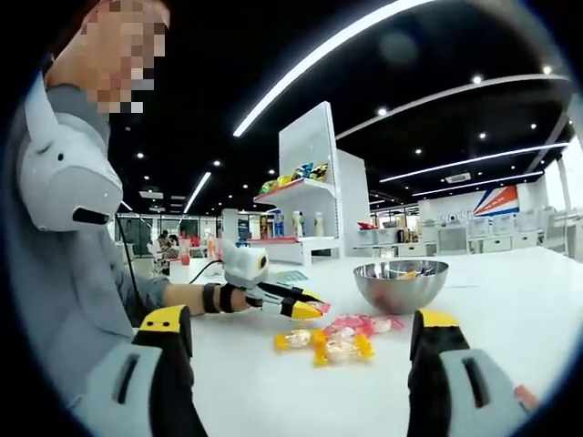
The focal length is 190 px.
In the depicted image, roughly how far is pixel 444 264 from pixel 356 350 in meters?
0.260

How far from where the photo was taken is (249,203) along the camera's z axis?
6025mm

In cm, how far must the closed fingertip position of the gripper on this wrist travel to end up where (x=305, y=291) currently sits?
24.6

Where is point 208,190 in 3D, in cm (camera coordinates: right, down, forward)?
(-295.1, -93.5, 564.9)

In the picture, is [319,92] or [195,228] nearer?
[319,92]

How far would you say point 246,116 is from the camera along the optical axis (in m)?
2.316

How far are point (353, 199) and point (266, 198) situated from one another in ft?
7.396

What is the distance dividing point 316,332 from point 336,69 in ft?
8.983

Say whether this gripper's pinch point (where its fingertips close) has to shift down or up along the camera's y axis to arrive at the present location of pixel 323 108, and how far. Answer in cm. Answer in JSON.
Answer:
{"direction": "up", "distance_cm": 103.2}

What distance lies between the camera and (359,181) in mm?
3670

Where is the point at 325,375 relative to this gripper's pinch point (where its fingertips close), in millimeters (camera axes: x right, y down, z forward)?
(18, 124, 38)

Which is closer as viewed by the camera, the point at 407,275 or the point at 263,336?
the point at 263,336

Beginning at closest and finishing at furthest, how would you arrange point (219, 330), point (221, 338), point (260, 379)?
point (260, 379), point (221, 338), point (219, 330)

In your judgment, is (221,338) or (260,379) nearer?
(260,379)

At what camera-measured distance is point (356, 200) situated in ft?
11.421

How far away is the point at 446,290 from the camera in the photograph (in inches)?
14.03

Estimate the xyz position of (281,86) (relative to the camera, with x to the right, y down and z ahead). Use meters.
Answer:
(-0.203, -1.510, 1.799)

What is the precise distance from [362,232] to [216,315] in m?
2.824

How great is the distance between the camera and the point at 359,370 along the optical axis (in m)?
0.165

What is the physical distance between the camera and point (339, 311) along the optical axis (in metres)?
0.372

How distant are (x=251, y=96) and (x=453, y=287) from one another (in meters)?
2.959

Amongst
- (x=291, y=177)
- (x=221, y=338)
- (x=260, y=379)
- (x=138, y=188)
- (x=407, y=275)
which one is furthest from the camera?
(x=138, y=188)

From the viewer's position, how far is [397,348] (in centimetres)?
19.5

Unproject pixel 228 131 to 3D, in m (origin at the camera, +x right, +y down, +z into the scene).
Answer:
(-1.312, -1.619, 3.087)

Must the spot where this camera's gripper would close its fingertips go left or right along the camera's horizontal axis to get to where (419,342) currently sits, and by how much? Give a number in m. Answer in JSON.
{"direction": "right", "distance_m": 0.047}

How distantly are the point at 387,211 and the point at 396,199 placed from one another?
491mm

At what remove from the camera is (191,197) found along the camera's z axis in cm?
566.3
